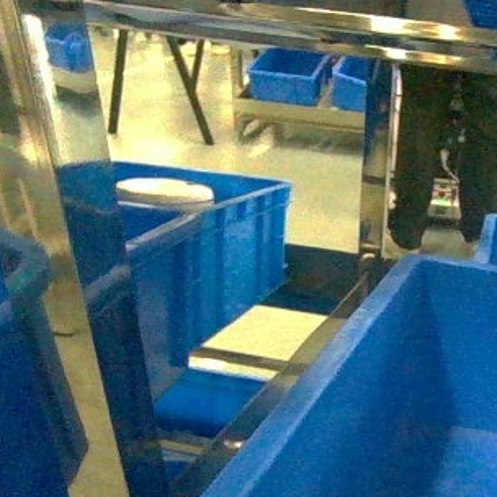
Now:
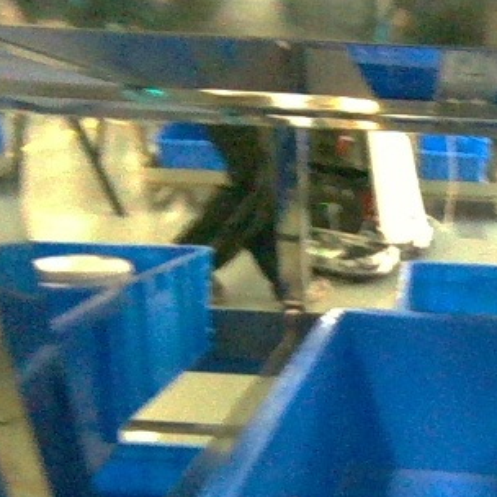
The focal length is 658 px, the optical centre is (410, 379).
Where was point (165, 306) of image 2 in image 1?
[243, 237]
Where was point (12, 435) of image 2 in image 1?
[78, 351]
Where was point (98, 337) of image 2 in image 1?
[175, 261]
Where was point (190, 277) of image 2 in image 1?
[270, 210]
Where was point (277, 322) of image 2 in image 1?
[353, 264]
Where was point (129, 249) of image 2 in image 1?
[214, 177]
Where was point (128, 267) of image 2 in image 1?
[210, 194]
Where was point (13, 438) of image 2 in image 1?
[79, 354]
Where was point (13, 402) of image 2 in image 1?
[81, 318]
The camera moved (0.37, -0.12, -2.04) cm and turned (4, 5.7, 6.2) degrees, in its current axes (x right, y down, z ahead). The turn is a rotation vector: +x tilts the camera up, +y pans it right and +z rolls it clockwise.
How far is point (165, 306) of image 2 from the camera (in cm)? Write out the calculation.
Same point in image 1: (243, 237)
Lens distortion: small
Corrected for the turn = (243, 237) rotated by (-4, -5.7, -6.2) degrees = (161, 303)
Shift in x = 161 − 165 = -4 px, too small to triangulate
Depth by eye ≈ 88.4 cm
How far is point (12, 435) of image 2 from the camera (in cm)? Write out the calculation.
Same point in image 1: (78, 351)
Lens distortion: small
Corrected for the turn = (78, 351) rotated by (-4, -5.7, -6.2) degrees = (-8, 438)
Shift in x = -8 − 12 = -20 px
Pixels from centre = -8 − 410 = -418 px
Depth = (focal length × move right − pixels from centre × move ahead) ÷ shift = (658 × 0.37 − (-418) × (-2.04)) ÷ (-20) = (243.46 − 852.72) ÷ (-20) = -609.26 ÷ (-20) = 30.5 cm
